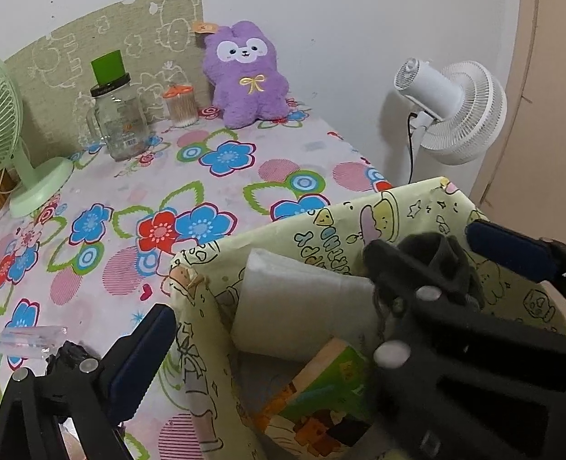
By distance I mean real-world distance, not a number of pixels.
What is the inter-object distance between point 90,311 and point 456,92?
0.764m

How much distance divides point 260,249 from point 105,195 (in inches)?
12.91

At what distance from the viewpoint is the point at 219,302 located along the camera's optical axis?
171 millimetres

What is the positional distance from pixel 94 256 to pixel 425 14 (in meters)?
0.886

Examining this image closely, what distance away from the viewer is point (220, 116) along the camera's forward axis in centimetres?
50.0

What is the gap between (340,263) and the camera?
0.187 meters

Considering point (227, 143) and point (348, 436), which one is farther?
point (227, 143)

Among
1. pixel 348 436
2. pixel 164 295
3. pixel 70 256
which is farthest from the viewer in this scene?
pixel 70 256

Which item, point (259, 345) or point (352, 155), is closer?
point (259, 345)

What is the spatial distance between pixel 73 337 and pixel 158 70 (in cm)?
49.3

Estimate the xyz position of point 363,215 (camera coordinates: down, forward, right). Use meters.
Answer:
(-0.009, 0.167, 0.049)

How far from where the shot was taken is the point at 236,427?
0.105 meters

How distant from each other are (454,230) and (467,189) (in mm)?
1212

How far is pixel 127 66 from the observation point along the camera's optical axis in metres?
0.422

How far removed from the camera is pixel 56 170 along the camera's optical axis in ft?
1.311

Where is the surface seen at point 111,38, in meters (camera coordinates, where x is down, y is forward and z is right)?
(-0.365, 0.367, -0.328)

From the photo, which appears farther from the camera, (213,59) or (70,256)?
(213,59)

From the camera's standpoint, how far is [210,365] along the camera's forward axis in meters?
0.117

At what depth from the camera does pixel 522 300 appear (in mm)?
121

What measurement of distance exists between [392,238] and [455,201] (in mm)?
53

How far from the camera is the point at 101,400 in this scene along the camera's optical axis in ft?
0.186

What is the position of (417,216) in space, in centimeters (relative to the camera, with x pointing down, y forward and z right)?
(-1.0, 18.7, 9.7)

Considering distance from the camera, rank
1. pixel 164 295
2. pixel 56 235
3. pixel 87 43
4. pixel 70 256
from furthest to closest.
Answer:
1. pixel 87 43
2. pixel 56 235
3. pixel 70 256
4. pixel 164 295
